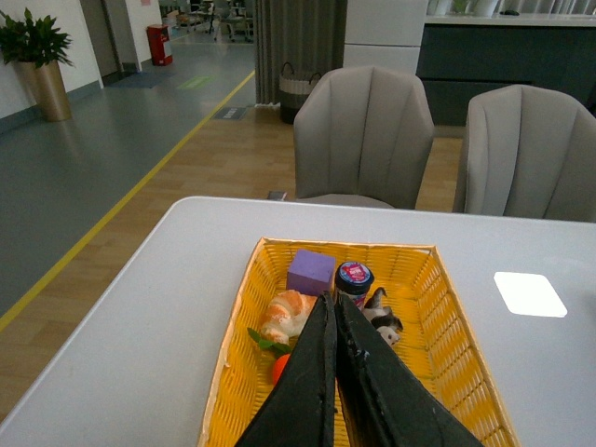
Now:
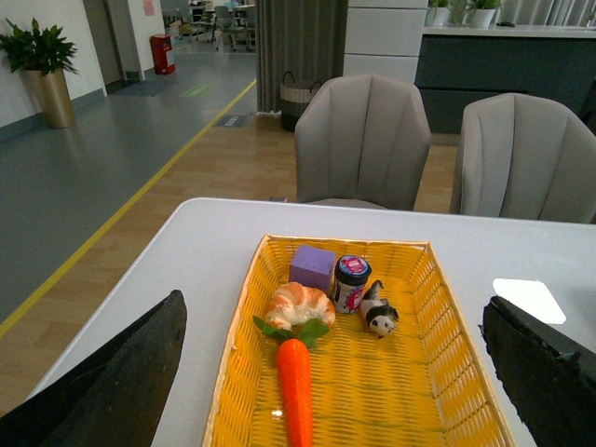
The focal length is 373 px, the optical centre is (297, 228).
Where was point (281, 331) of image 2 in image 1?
[278, 345]
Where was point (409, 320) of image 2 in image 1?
[413, 330]
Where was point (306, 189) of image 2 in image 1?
[306, 185]
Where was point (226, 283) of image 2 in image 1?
[221, 289]
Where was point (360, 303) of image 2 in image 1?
[362, 312]
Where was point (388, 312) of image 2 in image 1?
[392, 322]
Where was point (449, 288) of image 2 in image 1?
[456, 296]
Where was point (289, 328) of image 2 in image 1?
[286, 341]
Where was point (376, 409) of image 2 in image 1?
hidden
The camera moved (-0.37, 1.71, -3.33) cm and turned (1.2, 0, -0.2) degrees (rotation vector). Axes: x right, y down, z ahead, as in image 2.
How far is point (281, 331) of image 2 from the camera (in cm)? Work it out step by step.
Match in image 1: (278, 345)
Lens distortion: small
With the camera's turn undone = (278, 345) rotated by (-1.2, 0, 0.2) degrees = (277, 354)
Parallax in y = 354 − 331 = 23 px
Pixels from centre = 354 − 228 = 126 px
Depth = (focal length × move down − pixels from centre × move ahead) / parallax = (373 × 1.71 − 126 × (-3.33)) / 23 = (637.83 − (-419.58)) / 23 = 1057.41 / 23 = 46.0 cm
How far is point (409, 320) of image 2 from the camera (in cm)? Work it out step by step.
Match in image 1: (413, 330)
Lens distortion: small
With the camera's turn undone = (413, 330) rotated by (-1.2, 0, 0.2) degrees = (413, 339)
Parallax in y = 339 − 320 = 19 px
Pixels from centre = 339 − 228 = 111 px
Depth = (focal length × move down − pixels from centre × move ahead) / parallax = (373 × 1.71 − 111 × (-3.33)) / 19 = (637.83 − (-369.63)) / 19 = 1007.46 / 19 = 53.0 cm
